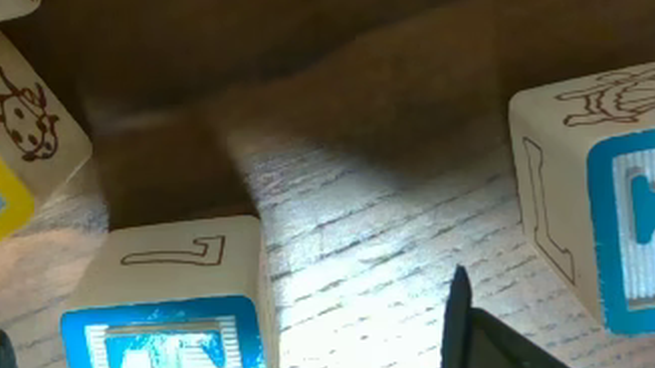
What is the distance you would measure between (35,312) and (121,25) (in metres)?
0.062

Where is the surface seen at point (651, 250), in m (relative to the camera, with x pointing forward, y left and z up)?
(0.097, -0.043, -0.009)

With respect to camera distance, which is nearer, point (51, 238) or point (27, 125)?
point (27, 125)

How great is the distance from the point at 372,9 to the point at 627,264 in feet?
0.180

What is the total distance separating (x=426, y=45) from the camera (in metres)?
0.116

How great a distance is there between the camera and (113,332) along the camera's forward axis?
9.6 centimetres

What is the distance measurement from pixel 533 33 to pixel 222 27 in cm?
5.3

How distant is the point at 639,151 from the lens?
0.301 feet

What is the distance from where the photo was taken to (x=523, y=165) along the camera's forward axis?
11.8 cm

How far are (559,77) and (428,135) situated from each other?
2.4 centimetres

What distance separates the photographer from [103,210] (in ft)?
0.399

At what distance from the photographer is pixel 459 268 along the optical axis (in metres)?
0.130

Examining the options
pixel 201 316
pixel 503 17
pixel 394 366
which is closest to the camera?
pixel 201 316

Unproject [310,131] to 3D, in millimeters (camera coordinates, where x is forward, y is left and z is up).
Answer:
(120, 3, 10)

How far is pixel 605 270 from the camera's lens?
0.097m

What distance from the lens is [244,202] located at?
0.123 m

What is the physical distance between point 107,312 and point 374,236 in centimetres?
5.3

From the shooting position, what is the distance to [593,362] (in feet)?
0.454

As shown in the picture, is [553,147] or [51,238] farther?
[51,238]

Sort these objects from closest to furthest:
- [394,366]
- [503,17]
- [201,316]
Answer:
[201,316]
[503,17]
[394,366]

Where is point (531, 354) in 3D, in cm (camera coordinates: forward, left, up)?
(8.6, -2.4, -2.1)
